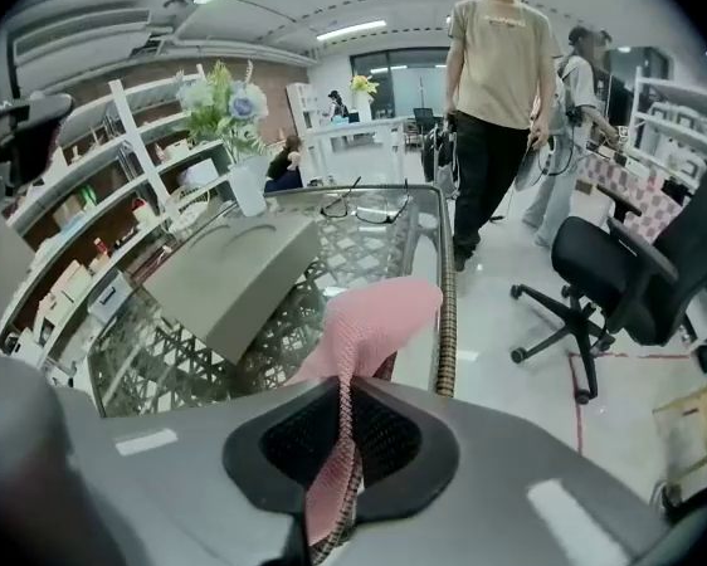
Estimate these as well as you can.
Prompt: Report the point-to-point distance between the box at pixel (244, 279) and the spot at (385, 204).
a) 291 mm b) 180 mm
Response: a) 291 mm

Prompt: The box at pixel (244, 279) closer than the spot at (252, 255)?
a) No b) Yes
Response: b) Yes

Prompt: In this picture, how far from the camera is the spot at (239, 393)?
a) 255 mm b) 147 mm c) 85 mm
Response: b) 147 mm

Prompt: Find the depth of the spot at (307, 108).
a) 3355 mm b) 2199 mm
Response: a) 3355 mm

